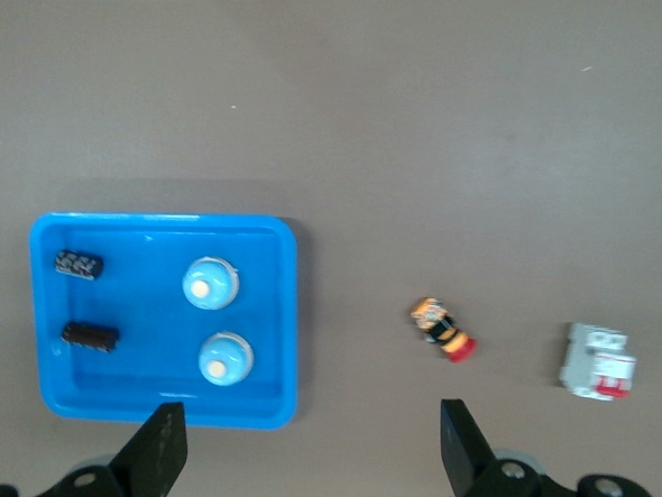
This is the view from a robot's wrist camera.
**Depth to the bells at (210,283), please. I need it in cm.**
50.9

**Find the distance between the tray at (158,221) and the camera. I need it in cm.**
51.5

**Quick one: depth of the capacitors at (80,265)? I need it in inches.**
21.2

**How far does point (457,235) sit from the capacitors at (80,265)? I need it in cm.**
46.0

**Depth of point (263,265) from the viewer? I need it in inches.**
21.1

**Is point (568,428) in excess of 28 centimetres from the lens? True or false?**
true

